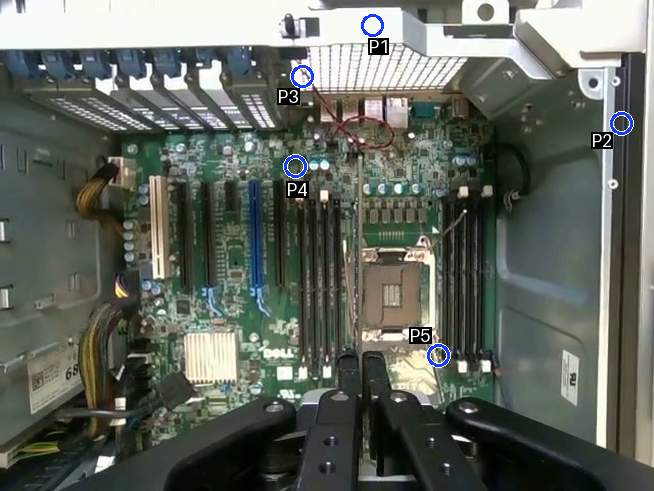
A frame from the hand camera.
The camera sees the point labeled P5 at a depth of 35.4 cm.
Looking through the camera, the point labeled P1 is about 19.4 cm away.
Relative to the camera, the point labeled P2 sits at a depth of 19.7 cm.
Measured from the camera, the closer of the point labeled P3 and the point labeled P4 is the point labeled P3.
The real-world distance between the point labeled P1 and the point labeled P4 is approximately 16.5 cm.
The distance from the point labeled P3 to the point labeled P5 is 25.4 cm.
